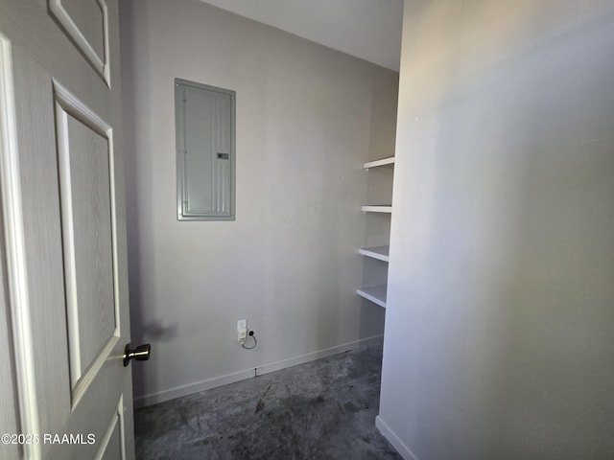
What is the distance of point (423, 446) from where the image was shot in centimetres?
124

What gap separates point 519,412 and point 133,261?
1.92 m

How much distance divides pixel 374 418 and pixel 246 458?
79 centimetres

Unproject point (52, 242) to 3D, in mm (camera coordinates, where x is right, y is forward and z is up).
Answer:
(-403, 398, -20)

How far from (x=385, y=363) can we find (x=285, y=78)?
2001 mm

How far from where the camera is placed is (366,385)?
1894 millimetres

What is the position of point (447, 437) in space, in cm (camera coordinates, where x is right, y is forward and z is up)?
(62, 112, -92)

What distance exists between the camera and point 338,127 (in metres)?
2.05

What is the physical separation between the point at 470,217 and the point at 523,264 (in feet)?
0.78

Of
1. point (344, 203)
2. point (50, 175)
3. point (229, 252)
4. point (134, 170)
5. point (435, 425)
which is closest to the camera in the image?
point (50, 175)

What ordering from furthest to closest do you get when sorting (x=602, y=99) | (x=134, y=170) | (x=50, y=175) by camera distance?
(x=134, y=170) > (x=602, y=99) > (x=50, y=175)

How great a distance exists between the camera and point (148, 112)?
1464 mm

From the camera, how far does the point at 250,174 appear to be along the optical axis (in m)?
1.76

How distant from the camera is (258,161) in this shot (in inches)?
70.0

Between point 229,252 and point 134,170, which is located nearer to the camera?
point 134,170

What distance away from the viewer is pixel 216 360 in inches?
71.1

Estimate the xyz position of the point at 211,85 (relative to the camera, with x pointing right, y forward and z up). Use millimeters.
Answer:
(-602, 1590, 911)

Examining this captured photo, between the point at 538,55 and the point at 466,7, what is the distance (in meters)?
0.39

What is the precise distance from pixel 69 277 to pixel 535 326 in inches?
49.1

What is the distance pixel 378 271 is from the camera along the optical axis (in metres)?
2.39

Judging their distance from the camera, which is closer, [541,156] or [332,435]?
[541,156]

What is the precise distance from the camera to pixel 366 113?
7.09 ft

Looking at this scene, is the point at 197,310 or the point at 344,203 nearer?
the point at 197,310
